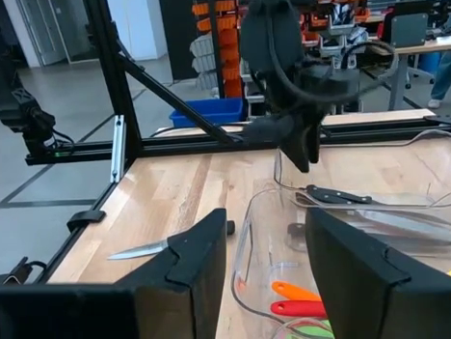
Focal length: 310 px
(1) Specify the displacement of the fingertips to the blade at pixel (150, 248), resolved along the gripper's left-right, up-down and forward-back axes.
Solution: Left 13.8 cm, down 22.4 cm, forward 29.3 cm
